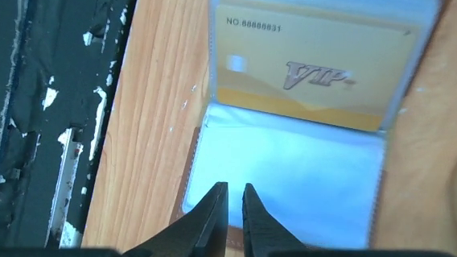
Q: Depth check: which is nearer the camera, the card holder at (286, 141) or the thin card at (313, 62)?
A: The thin card.
Q: From the image, estimate how long the thin card at (313, 62) really is. In inches, please.
A: ~3.4 inches.
